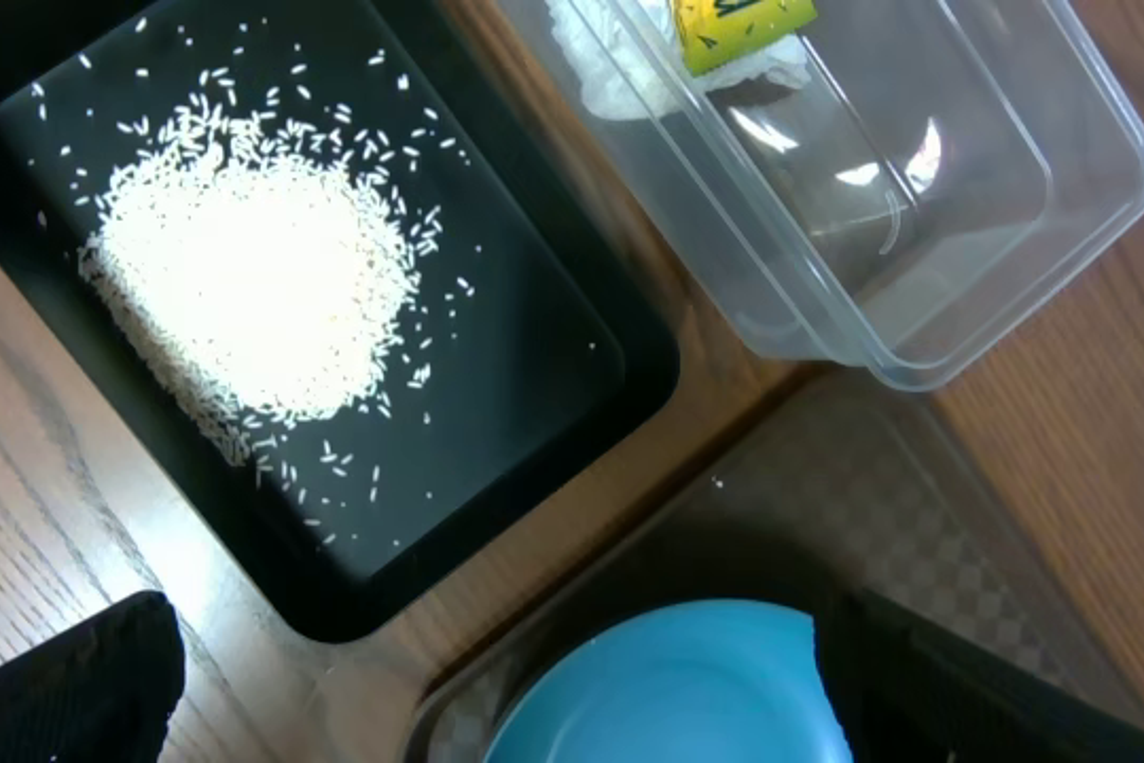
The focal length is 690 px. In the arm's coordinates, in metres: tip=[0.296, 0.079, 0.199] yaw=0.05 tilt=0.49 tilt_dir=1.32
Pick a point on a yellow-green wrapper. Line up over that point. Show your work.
Yellow-green wrapper: at (731, 34)
Going straight down, the gripper lands at: (420, 465)
Gap right in the picture ≈ 0.120 m
Gap up in the picture ≈ 0.176 m
Picture right, in the arm's axes = (cos(yaw), sin(yaw)) = (cos(0.05), sin(0.05)) = (0.999, 0.050)
Picture up, in the arm's axes = (-sin(yaw), cos(yaw)) = (-0.050, 0.999)
Move = gap right · picture right + gap up · picture up = 0.120 · (0.999, 0.050) + 0.176 · (-0.050, 0.999) = (0.111, 0.182) m
Goal = tip + move = (0.296, 0.079) + (0.111, 0.182) = (0.407, 0.261) m
Distance to move = √(0.111² + 0.182²) = 0.213 m
Lined up before the move (within 0.02 m)? 0.213 ≥ 0.02, so no
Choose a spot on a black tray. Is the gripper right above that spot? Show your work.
Black tray: at (558, 367)
Going straight down, the gripper lands at: (420, 465)
Gap right in the picture ≈ 0.060 m
Gap up in the picture ≈ 0.043 m
Picture right, in the arm's axes = (cos(yaw), sin(yaw)) = (cos(0.05), sin(0.05)) = (0.999, 0.050)
Picture up, in the arm's axes = (-sin(yaw), cos(yaw)) = (-0.050, 0.999)
Move = gap right · picture right + gap up · picture up = 0.060 · (0.999, 0.050) + 0.043 · (-0.050, 0.999) = (0.058, 0.046) m
Goal = tip + move = (0.296, 0.079) + (0.058, 0.046) = (0.354, 0.125) m
Distance to move = √(0.058² + 0.046²) = 0.074 m
Lined up (within 0.02 m)? 0.074 ≥ 0.02, so no
